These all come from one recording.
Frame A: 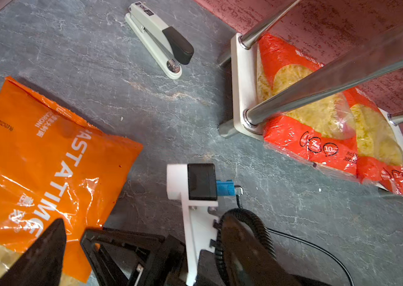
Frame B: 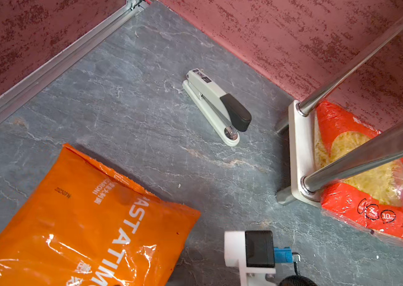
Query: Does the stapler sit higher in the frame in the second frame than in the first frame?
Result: no
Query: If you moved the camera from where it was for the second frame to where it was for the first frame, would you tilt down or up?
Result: down
